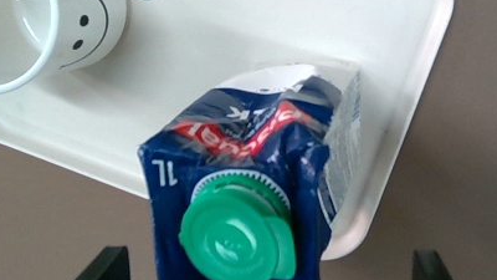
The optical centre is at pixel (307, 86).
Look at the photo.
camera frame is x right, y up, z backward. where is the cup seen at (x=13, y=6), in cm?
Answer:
(-19.8, 5.4, -32.1)
